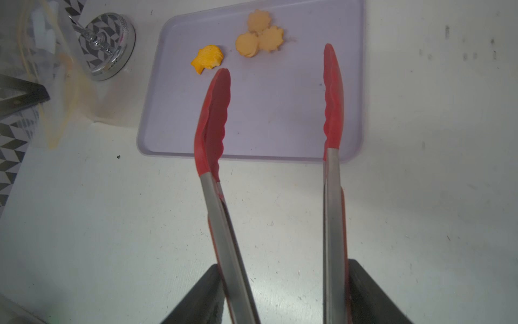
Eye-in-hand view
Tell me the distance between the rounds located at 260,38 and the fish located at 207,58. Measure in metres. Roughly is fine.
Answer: 0.10
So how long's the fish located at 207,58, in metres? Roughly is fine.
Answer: 0.06
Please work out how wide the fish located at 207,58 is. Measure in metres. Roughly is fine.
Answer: 0.04
